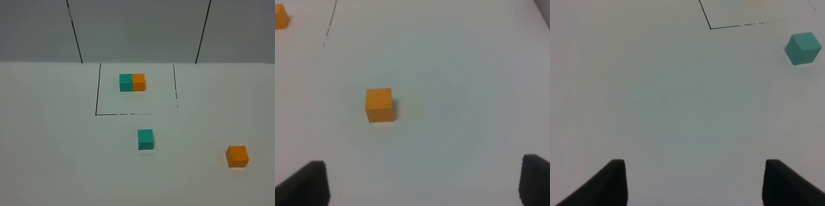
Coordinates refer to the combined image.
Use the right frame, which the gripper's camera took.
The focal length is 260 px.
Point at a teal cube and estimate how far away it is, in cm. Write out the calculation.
Pixel: (803, 48)
Edges: (800, 33), (805, 63)
Size in the image = √((805 − 800)² + (63 − 33)²) = 30 px
Actual size ≈ 5.6 cm
Depth = focal length × actual size / size in the image = 260 × 5.6 / 30 = 48.5 cm
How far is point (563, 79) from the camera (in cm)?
43.7
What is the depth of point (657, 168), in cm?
35.7
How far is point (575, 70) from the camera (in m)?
0.45
